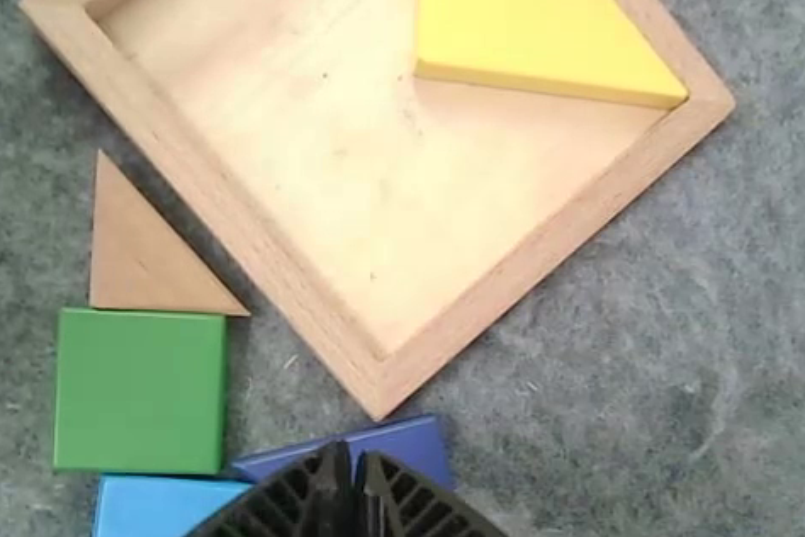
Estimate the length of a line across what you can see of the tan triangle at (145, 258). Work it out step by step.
Actual size ~ 2.6 cm
Opposite edges: (92, 307), (175, 231)
Apparent size = sqrt((175 - 92)**2 + (307 - 231)**2) = 113 px
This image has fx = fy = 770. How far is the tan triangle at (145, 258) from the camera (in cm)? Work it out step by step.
Distance = focal length * actual size / apparent size = 770 * 2.6 / 113 = 17.7 cm
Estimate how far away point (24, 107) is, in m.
0.187
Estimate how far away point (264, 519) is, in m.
0.113
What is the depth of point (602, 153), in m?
0.205
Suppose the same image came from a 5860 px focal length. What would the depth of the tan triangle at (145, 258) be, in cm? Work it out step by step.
Distance = focal length * actual size / apparent size = 5860 * 2.6 / 113 = 134.8 cm
